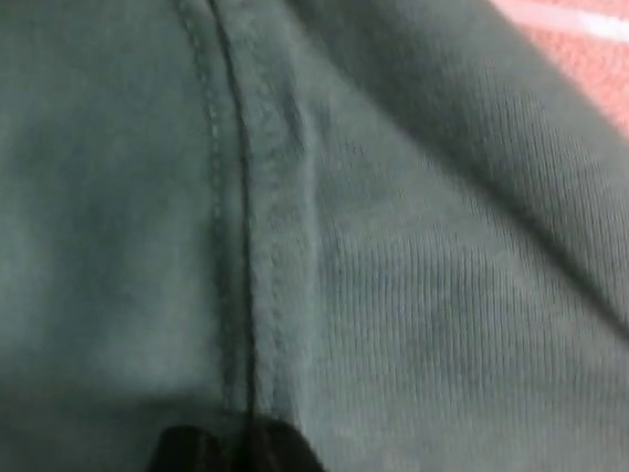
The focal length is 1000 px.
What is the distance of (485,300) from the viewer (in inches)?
4.85

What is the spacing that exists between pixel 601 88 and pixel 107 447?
0.075 metres

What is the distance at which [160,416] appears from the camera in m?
0.118

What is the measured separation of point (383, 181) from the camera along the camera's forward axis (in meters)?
0.122

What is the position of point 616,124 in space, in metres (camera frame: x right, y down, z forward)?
(0.037, -0.014, 0.129)

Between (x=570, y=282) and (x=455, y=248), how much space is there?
14 millimetres

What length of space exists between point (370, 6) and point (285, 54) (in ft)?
0.037

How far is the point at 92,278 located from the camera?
4.56 inches

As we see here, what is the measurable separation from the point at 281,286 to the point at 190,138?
0.067 ft

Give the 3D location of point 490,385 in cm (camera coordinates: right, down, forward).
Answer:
(2.1, 1.8, 12.4)

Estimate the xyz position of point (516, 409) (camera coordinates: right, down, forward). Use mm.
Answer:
(24, 21, 124)

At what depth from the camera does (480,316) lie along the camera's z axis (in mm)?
123

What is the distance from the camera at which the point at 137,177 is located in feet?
0.383

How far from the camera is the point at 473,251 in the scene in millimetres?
123

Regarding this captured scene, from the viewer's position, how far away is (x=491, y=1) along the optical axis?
12.2cm

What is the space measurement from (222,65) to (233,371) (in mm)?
36

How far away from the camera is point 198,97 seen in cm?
11.7

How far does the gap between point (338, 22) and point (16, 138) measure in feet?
0.133
